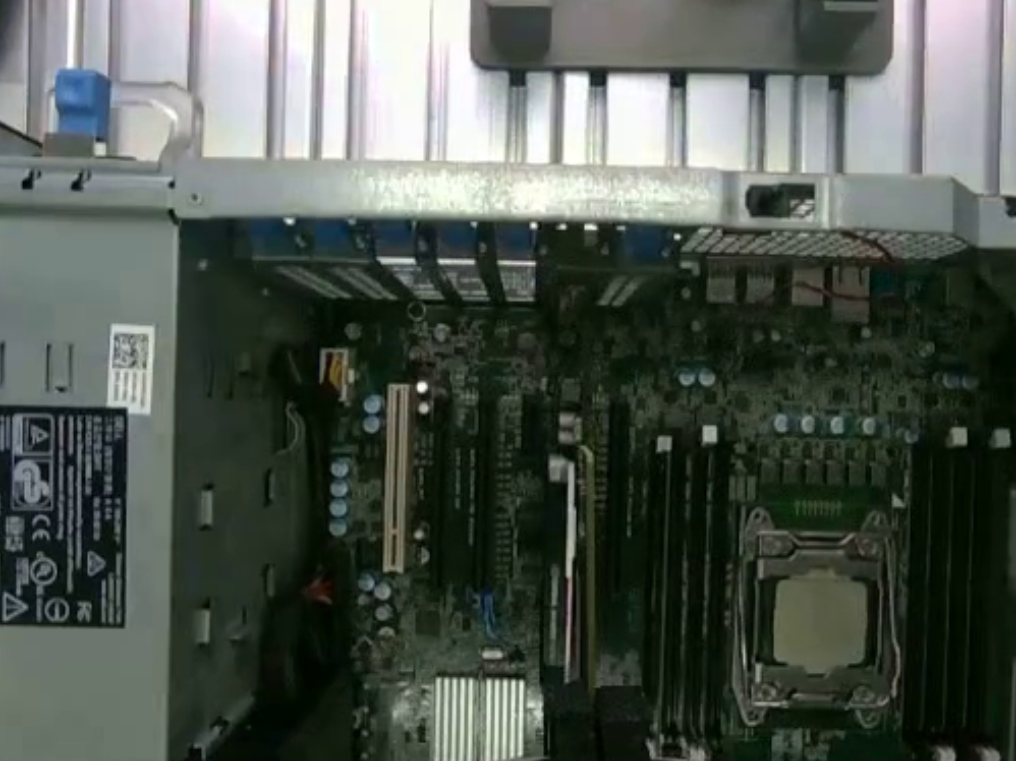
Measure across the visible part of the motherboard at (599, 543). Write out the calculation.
True span ≈ 31.6 cm
Edges: (330, 539), (999, 550)
Apparent span = √((999 - 330)² + (550 - 539)²) = 669 px
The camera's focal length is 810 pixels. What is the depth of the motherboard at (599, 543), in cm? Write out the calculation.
Depth = focal length · true span / apparent span = 810 · 31.6 / 669 = 38.3 cm
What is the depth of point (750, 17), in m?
0.393
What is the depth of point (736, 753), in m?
0.380
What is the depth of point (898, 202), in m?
0.229
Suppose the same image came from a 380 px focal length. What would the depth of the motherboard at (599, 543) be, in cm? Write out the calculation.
Depth = focal length · true span / apparent span = 380 · 31.6 / 669 = 17.9 cm
